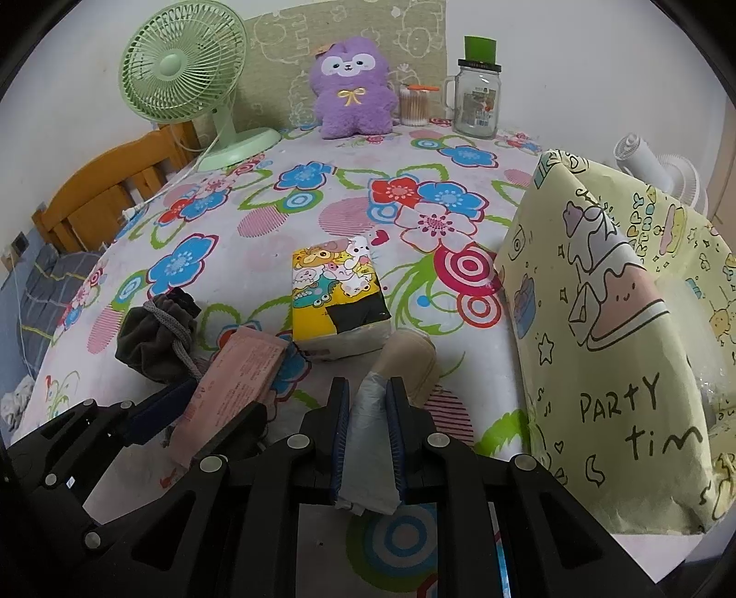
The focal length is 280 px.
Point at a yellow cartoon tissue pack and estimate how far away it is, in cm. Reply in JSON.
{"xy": [341, 316], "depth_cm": 14.6}
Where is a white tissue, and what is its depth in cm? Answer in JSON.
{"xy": [369, 486], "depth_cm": 10.4}
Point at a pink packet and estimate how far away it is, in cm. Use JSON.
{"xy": [241, 374], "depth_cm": 14.4}
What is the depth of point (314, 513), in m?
0.108
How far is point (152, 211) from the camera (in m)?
0.330
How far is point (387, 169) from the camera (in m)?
0.305
